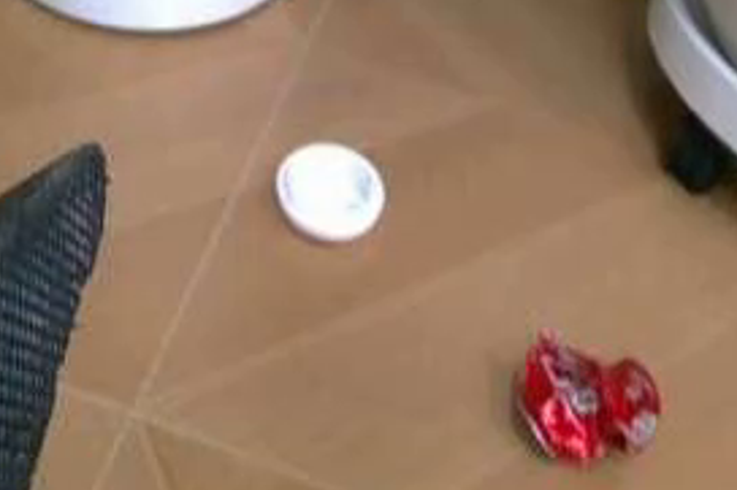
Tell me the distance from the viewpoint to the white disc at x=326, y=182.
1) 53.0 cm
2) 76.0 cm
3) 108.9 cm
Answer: 2
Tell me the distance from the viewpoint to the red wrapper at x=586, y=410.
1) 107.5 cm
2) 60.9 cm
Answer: 2
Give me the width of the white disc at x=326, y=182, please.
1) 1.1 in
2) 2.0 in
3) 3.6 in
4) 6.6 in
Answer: 3
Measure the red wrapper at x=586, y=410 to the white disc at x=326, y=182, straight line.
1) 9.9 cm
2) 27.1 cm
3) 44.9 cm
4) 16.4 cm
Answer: 2
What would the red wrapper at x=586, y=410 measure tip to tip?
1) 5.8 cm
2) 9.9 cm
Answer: 2
